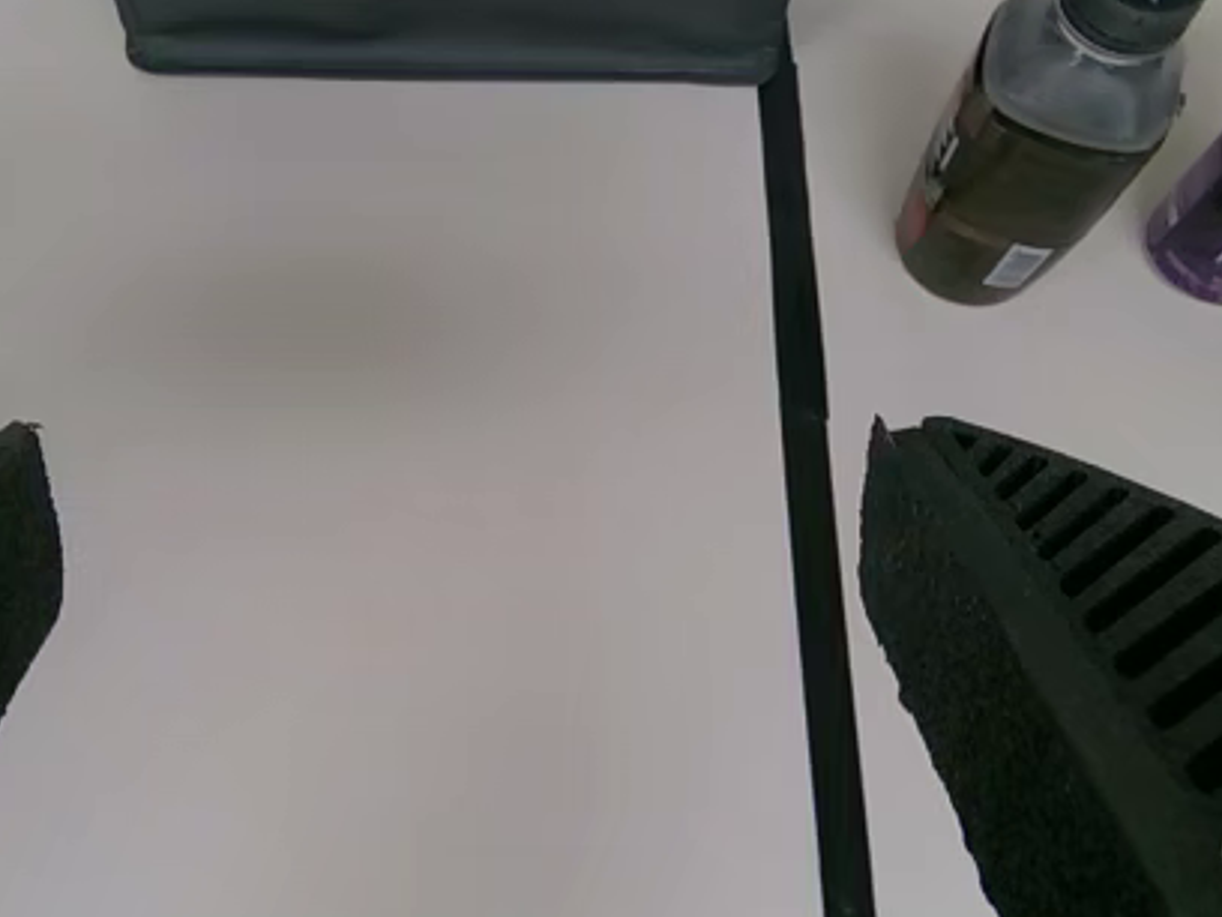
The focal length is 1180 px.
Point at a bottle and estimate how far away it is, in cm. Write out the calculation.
Location: (1064, 103)
Endpoints: (969, 71), (1147, 157)
Apparent size = √((1147 - 969)² + (157 - 71)²) = 198 px
Real size ≈ 6.5 cm
Depth = focal length · real size / apparent size = 1180 · 6.5 / 198 = 38.7 cm
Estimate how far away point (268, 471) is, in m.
0.461
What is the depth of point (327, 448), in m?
0.465
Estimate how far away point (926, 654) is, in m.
0.099
